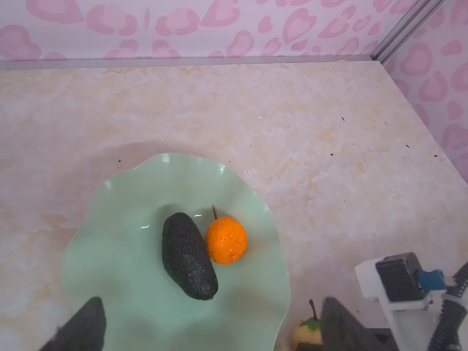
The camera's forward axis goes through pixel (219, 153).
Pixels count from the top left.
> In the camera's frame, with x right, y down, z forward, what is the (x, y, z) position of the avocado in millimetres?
(-27, 99, 289)
